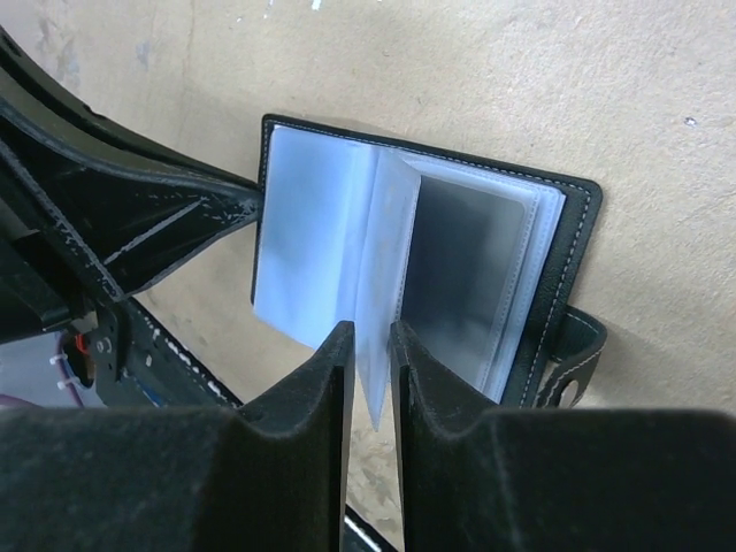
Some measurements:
whats closer to the camera the point at (227,257) or the point at (62,530) -> The point at (62,530)
Does the gap between the lens and the point at (280,357) exceed 400 millimeters? (Y/N) -> N
Find the depth of the point at (108,62). (in millimetres) -> 310 millimeters
